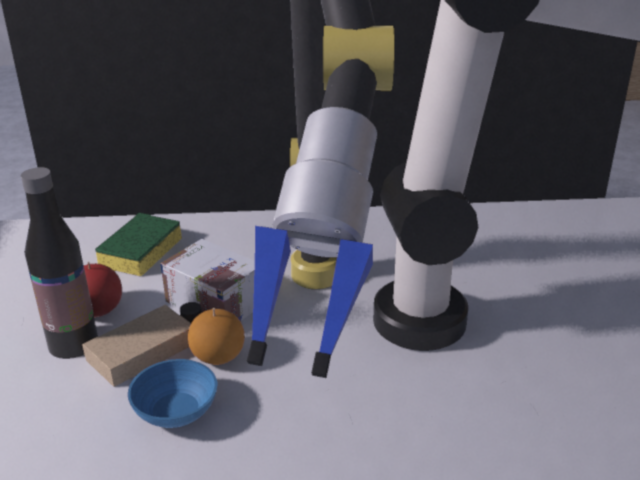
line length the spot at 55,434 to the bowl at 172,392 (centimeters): 12.8
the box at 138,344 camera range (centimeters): 88.7
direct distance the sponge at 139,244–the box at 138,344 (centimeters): 22.2
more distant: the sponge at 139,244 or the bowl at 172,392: sponge
